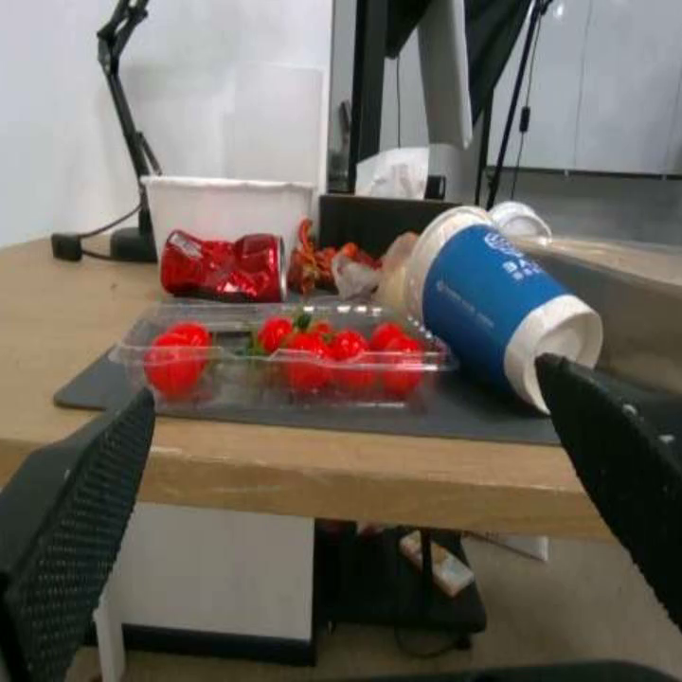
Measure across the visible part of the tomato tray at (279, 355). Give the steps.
Real size ≈ 18.7 cm
Edge pixels: (110, 355), (449, 355)
Size in the image = 449 - 110 = 339 px
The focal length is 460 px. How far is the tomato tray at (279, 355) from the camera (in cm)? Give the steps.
Depth = focal length × real size / size in the image = 460 × 18.7 / 339 = 25.4 cm
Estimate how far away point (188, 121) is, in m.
0.809
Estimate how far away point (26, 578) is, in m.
0.067
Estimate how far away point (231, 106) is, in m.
0.798
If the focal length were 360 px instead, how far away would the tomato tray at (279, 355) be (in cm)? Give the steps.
Depth = focal length × real size / size in the image = 360 × 18.7 / 339 = 19.9 cm
